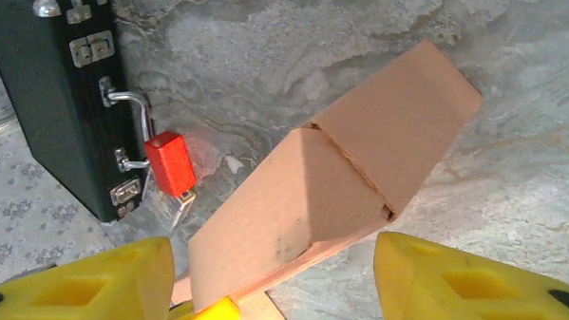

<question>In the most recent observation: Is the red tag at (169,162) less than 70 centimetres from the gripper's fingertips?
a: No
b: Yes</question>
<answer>b</answer>
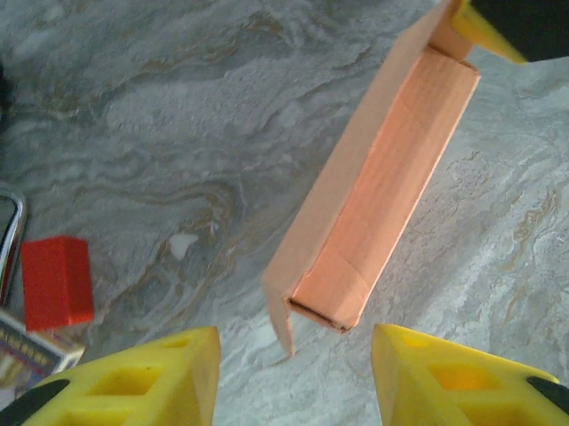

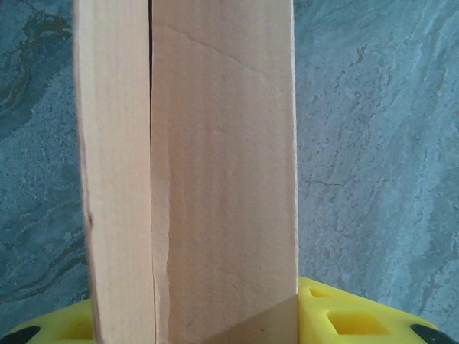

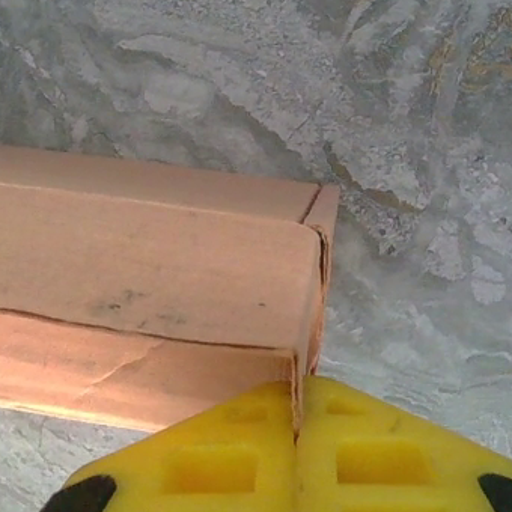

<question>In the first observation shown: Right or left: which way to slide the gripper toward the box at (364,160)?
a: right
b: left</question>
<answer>a</answer>
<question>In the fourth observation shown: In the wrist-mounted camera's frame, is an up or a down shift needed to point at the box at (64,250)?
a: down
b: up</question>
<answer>b</answer>
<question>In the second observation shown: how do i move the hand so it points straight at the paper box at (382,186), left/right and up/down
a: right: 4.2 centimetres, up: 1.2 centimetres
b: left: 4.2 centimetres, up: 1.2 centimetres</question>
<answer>a</answer>
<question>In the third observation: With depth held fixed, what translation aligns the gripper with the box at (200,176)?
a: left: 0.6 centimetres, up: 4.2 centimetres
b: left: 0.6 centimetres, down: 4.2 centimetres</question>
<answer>a</answer>
